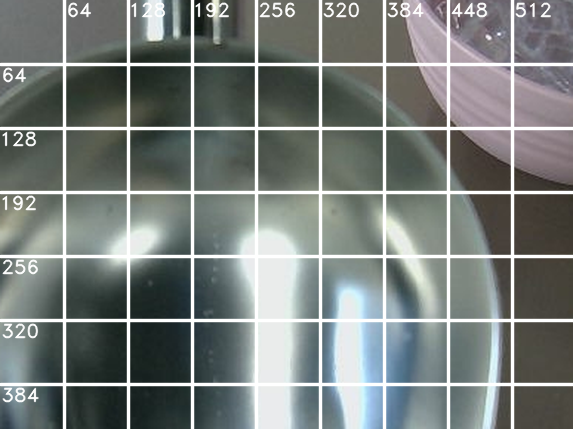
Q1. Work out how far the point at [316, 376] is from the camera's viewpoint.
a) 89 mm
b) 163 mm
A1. b

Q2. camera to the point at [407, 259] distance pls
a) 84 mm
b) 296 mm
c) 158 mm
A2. c

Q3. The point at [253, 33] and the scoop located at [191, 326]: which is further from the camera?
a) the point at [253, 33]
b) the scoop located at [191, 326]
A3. a

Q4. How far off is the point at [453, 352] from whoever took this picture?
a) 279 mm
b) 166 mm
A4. b

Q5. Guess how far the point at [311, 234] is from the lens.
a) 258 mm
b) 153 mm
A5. b

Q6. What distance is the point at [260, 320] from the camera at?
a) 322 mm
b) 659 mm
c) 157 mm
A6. c

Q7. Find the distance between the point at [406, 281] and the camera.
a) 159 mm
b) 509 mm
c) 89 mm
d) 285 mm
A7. a

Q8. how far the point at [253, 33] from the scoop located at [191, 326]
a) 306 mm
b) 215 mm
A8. a

